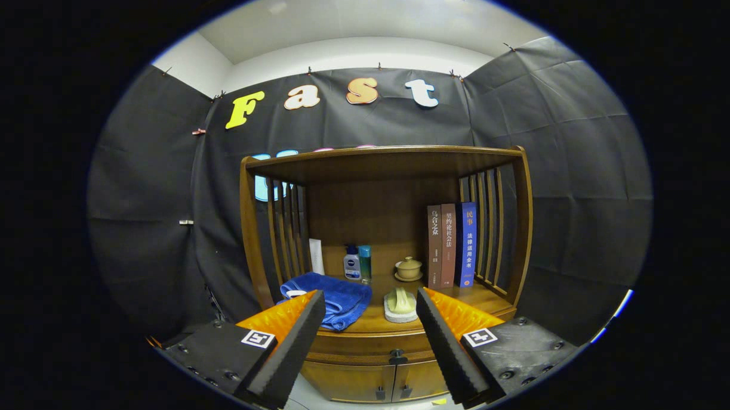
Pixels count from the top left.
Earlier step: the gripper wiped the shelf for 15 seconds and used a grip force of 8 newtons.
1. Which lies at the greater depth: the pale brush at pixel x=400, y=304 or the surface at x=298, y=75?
the surface at x=298, y=75
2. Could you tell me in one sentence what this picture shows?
A two-jawed gripper reaches toward a wooden cabinet holding a blue cloth, some bottles, a lidded cup, a brush-like item and a few books, with dark fabric and colourful letters behind it.
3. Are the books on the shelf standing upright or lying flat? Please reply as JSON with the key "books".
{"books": "upright"}
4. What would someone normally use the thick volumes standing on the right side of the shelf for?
Reading
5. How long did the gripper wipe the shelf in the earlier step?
15 seconds
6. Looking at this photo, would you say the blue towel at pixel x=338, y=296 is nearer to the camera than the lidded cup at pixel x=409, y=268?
yes
